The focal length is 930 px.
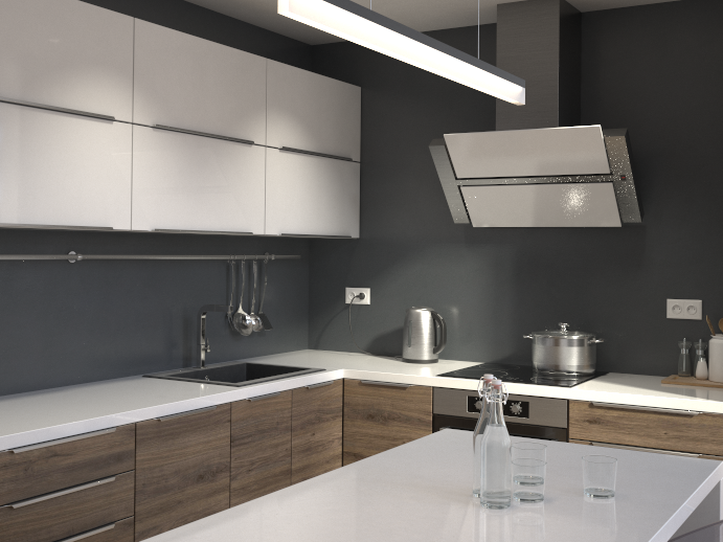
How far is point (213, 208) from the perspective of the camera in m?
3.85

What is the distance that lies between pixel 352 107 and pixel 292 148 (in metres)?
0.61

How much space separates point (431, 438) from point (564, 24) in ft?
7.15

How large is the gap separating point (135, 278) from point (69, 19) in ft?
3.83

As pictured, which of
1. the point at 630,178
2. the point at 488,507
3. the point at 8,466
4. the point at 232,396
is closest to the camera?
the point at 488,507

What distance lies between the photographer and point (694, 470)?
2.33 m

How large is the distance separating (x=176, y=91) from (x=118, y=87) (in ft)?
1.01

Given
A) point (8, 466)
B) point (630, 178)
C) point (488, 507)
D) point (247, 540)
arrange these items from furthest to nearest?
1. point (630, 178)
2. point (8, 466)
3. point (488, 507)
4. point (247, 540)

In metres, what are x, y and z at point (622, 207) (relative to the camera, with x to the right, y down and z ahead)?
(1.13, -0.28, 4.02)

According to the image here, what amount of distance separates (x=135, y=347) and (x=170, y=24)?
1417 millimetres

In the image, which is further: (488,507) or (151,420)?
(151,420)

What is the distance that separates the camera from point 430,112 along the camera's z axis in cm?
465

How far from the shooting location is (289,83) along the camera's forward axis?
4290 mm

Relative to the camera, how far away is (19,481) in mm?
2709

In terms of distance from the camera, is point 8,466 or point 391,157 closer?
point 8,466

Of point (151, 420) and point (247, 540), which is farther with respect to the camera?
point (151, 420)

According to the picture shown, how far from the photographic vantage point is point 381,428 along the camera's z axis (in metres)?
4.12

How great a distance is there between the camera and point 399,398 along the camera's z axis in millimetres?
4076

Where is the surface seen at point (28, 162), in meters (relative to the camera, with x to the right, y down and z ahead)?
(-1.09, -0.36, 3.04)

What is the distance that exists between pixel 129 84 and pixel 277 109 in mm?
930

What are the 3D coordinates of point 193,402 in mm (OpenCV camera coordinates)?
(-604, 470, 3348)

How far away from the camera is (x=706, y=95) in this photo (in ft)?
13.0

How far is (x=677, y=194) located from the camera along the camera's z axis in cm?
403
